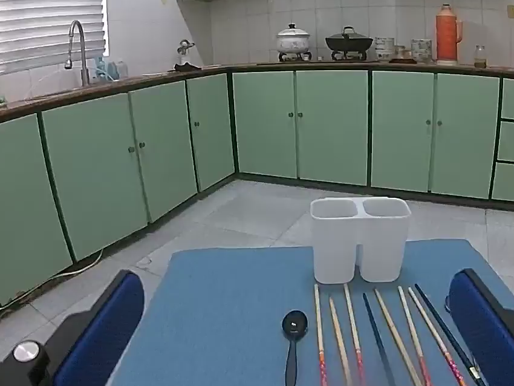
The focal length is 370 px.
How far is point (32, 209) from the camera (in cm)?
119.9
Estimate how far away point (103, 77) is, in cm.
199.1
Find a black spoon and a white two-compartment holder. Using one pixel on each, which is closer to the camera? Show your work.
Black spoon: pixel (296, 323), depth ≈ 47.0 cm
White two-compartment holder: pixel (367, 230), depth ≈ 53.9 cm
Compare the depths: 47.0 < 53.9
Closer: black spoon
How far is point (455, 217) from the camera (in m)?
1.865
